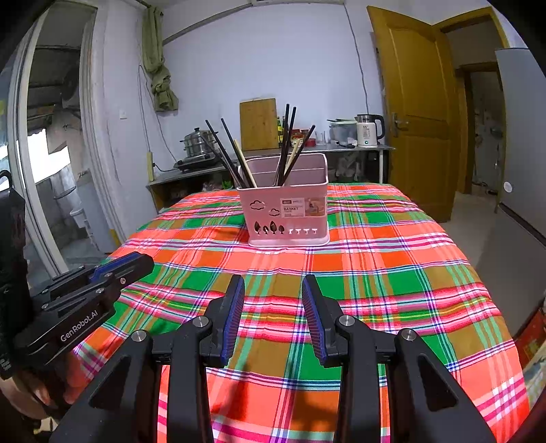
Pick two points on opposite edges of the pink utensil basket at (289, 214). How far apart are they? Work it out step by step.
True size ≈ 14.0 cm
Edges: (241, 203), (326, 198)
Size in the image = sqrt((326 - 241)^2 + (203 - 198)^2) = 85 px
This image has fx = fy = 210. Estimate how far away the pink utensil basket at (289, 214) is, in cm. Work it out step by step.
Depth = focal length * true size / size in the image = 210 * 14.0 / 85 = 34.6 cm
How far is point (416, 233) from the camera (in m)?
0.32
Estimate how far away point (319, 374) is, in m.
0.16
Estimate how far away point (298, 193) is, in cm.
31.8
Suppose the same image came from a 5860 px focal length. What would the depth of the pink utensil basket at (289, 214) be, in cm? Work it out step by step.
Depth = focal length * true size / size in the image = 5860 * 14.0 / 85 = 965.2 cm
